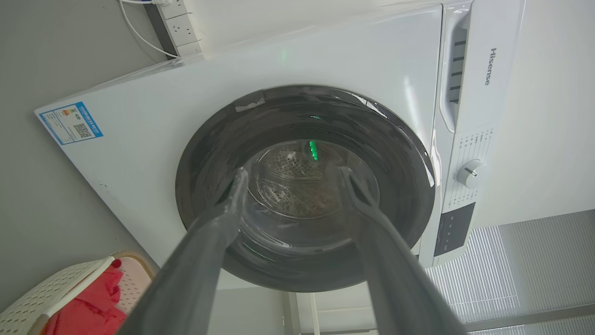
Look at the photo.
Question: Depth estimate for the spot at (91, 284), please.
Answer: It's about 38 centimetres away.

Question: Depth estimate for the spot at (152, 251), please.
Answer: It's about 60 centimetres away.

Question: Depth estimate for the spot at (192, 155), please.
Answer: It's about 40 centimetres away.

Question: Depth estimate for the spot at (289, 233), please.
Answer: It's about 57 centimetres away.

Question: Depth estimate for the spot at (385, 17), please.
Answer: It's about 32 centimetres away.

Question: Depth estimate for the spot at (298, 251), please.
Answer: It's about 56 centimetres away.

